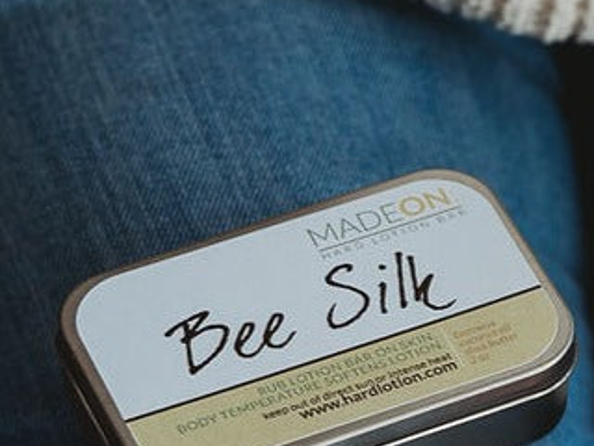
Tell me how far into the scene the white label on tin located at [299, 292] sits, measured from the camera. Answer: Approx. 46.3 centimeters
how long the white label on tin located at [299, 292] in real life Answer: Approx. 8.4 centimeters
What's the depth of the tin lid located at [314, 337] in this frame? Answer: Approx. 45.7 centimeters
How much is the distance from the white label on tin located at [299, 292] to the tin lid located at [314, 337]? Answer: Approx. 1.1 centimeters
